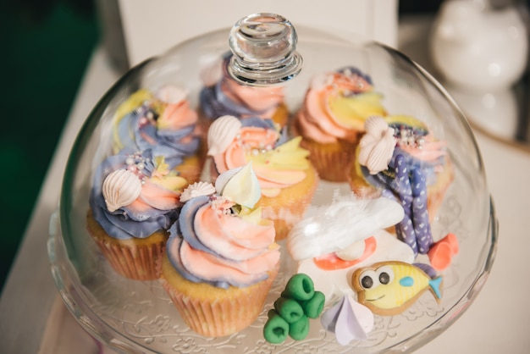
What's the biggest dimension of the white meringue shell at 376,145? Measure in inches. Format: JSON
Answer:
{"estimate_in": 1.3}
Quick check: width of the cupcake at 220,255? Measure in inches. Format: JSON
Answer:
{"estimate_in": 2.4}
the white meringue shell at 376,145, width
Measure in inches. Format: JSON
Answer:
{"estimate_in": 0.8}
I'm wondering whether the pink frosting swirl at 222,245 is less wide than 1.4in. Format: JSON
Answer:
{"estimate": false}
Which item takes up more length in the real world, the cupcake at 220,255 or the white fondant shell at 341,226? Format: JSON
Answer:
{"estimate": "cupcake"}
